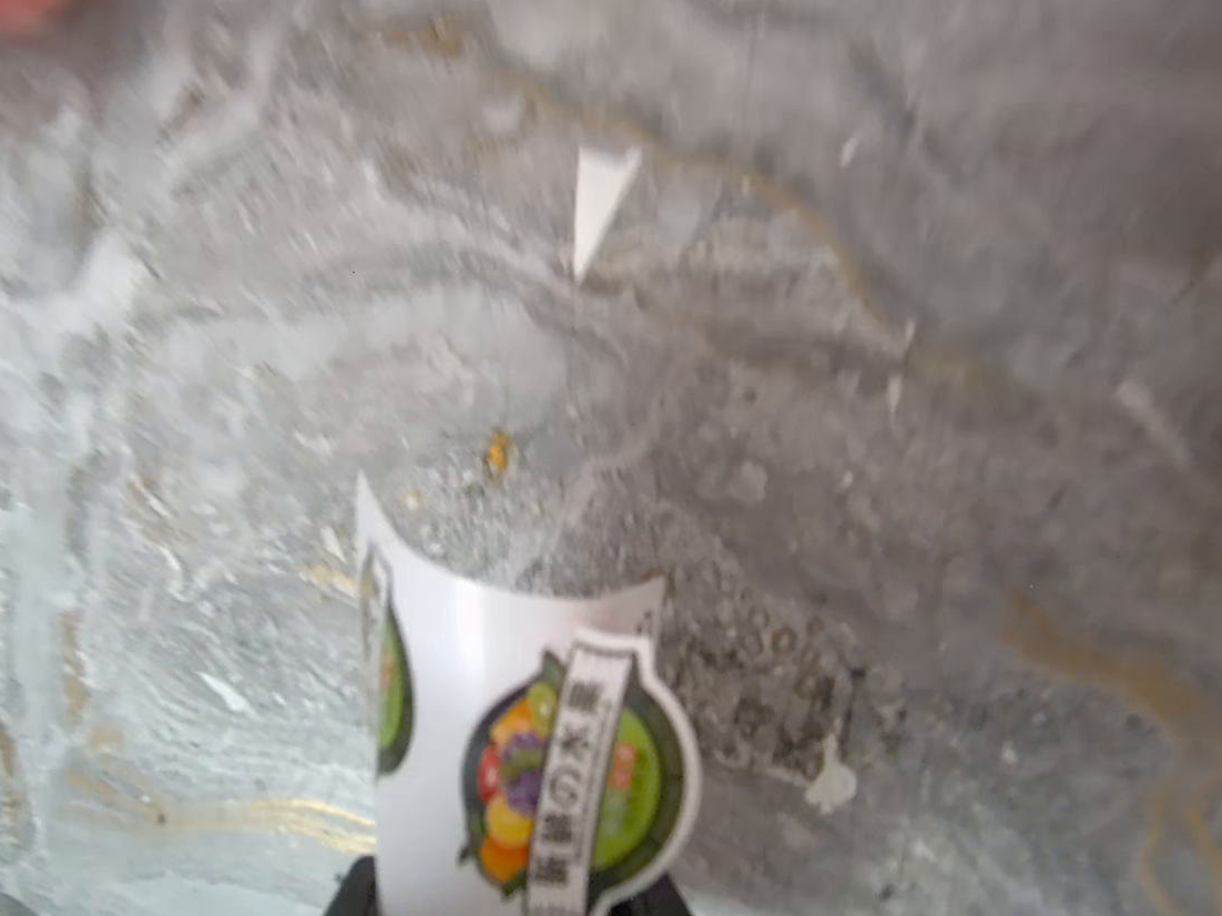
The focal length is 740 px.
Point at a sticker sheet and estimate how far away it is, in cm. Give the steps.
Pixel: (533, 735)
Edges: (376, 817), (697, 808)
Size in the image = √((697 - 376)² + (817 - 808)²) = 321 px
True size ≈ 3.4 cm
Distance = focal length · true size / size in the image = 740 · 3.4 / 321 = 7.8 cm
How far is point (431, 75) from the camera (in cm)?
12.9
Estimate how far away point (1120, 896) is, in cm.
10.6
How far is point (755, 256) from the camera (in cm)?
11.5
